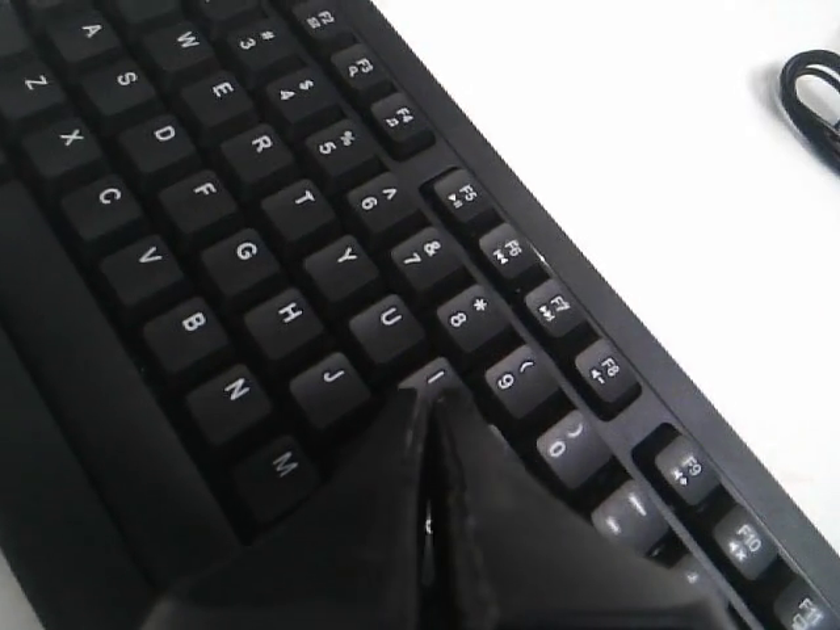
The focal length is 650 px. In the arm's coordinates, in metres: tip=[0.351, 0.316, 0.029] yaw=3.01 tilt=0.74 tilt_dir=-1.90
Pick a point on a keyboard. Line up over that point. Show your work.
Keyboard: pixel (267, 232)
Spot straight below the gripper: (405, 479)
Gap right in the picture ≈ -0.035 m
Gap up in the picture ≈ 0.057 m
Picture right, in the arm's axes = (cos(yaw), sin(yaw)) = (cos(3.01), sin(3.01)) = (-0.991, 0.131)
Picture up, in the arm's axes = (-sin(yaw), cos(yaw)) = (-0.131, -0.991)
Move = gap right · picture right + gap up · picture up = -0.035 · (-0.991, 0.131) + 0.057 · (-0.131, -0.991) = (0.027, -0.061) m
Goal = tip + move = (0.351, 0.316) + (0.027, -0.061) = (0.378, 0.255) m
Distance to move = √(0.027² + (-0.061)²) = 0.067 m
Lined up already (within 0.02 m)? 0.067 ≥ 0.02, so no
